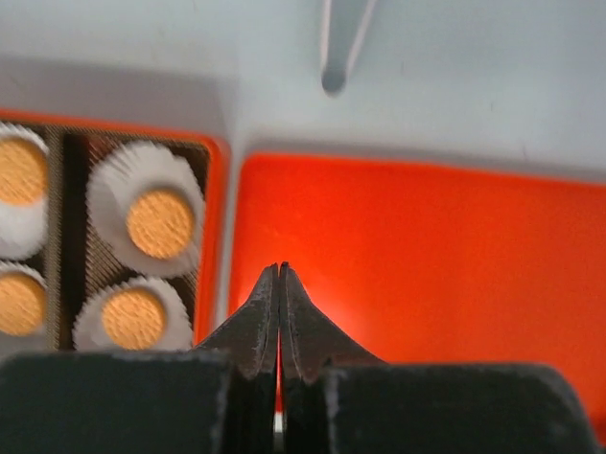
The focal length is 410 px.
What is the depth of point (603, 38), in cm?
27.9
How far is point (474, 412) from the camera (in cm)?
3.1
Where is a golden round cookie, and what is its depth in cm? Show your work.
Pixel: (12, 160)
Opposite edges: (13, 138), (13, 204)
Apparent size = 204 − 138 = 66 px
Physical size ≈ 4.7 cm
Depth = focal length × physical size / apparent size = 410 × 4.7 / 66 = 29.2 cm
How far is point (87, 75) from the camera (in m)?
0.293
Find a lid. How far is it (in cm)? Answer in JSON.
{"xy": [467, 265], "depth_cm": 31.1}
